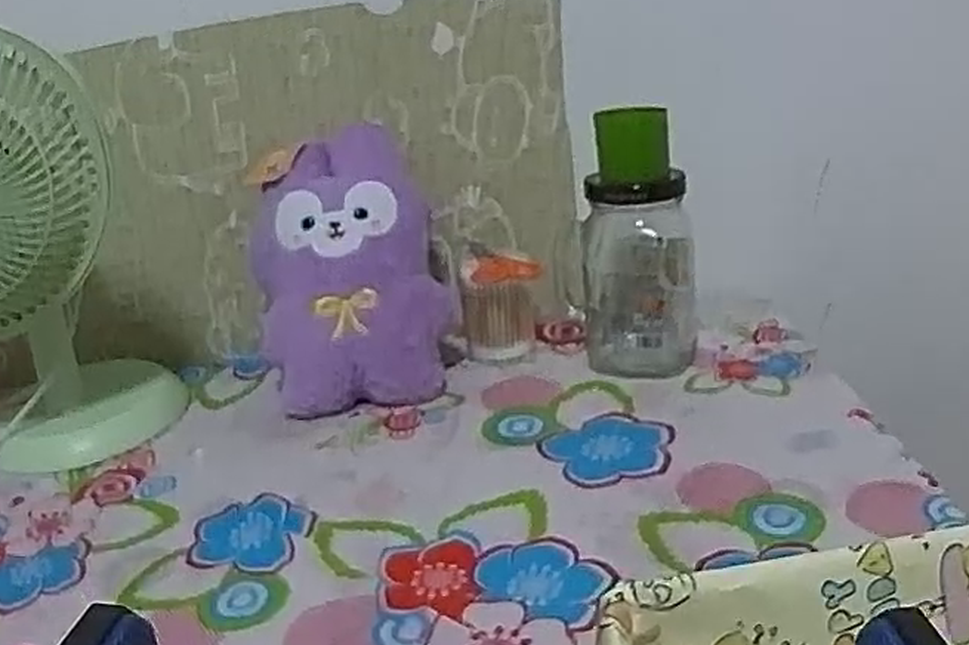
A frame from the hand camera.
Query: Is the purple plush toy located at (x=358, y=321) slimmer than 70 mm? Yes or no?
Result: no
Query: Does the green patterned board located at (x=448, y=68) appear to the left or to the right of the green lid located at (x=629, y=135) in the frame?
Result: left
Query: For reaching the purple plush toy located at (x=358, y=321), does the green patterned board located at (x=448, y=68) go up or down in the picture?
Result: down
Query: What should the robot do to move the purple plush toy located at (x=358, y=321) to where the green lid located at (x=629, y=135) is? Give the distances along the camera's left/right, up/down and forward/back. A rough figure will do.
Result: 185 mm to the right / 124 mm up / 32 mm back
